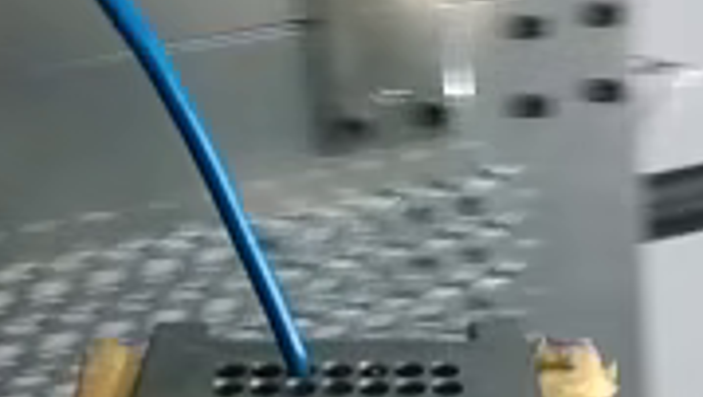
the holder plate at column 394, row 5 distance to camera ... 43cm
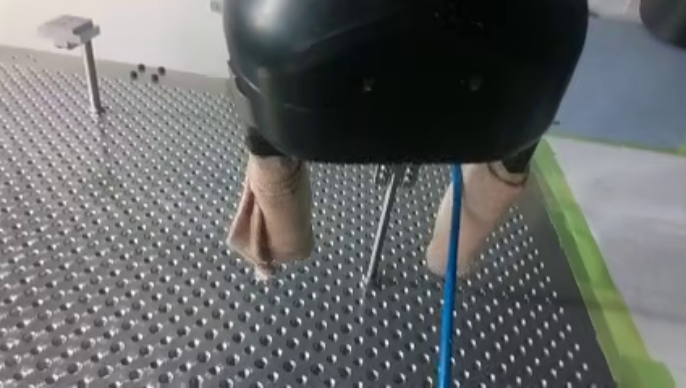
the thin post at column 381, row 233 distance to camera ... 40cm
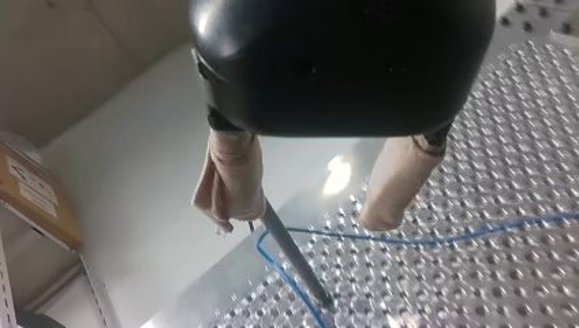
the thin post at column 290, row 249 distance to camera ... 31cm
